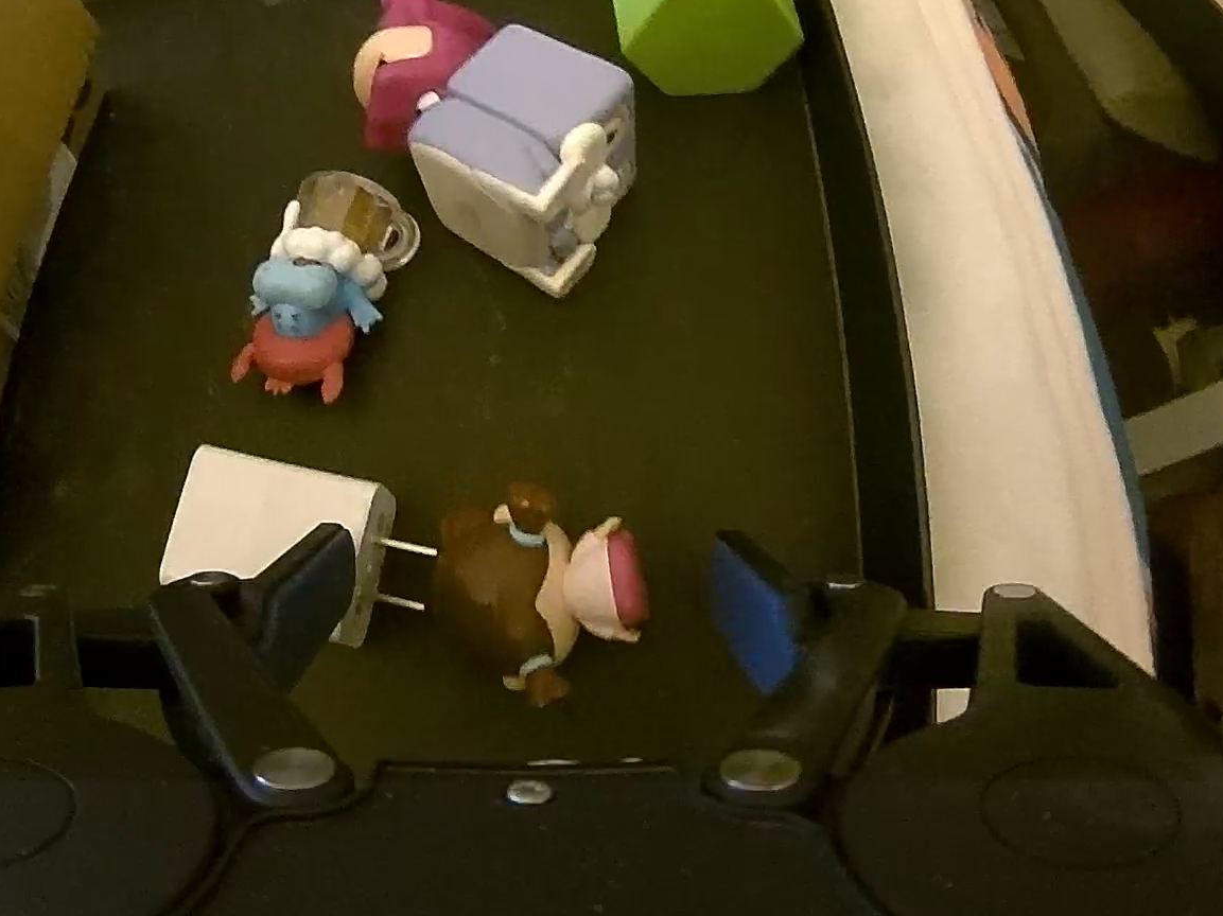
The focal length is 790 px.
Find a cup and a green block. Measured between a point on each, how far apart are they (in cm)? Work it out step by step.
Cup: at (338, 199), depth ≈ 19.7 cm
Green block: at (704, 9), depth ≈ 18.8 cm
Gap in the image plane ≈ 10.7 cm
Depth gap = 19.7 - 18.8 = 0.9 cm
Total distance = sqrt(gap in the image plane^2 + depth gap^2) = sqrt(10.7^2 + 0.9^2) = 10.7 cm
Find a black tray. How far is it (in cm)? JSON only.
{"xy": [721, 376], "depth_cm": 18.4}
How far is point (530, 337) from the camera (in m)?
0.194
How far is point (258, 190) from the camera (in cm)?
22.7
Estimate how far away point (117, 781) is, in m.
0.049
